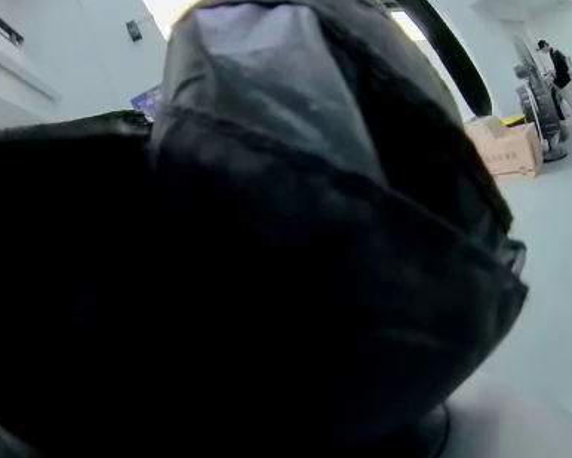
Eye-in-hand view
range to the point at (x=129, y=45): 1.21 m
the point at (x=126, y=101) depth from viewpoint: 1.26 m
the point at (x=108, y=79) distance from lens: 1.20 m
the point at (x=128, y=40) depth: 1.20 m
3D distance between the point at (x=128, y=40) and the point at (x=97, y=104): 0.59 m
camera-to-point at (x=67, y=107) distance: 1.12 m
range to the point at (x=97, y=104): 1.20 m
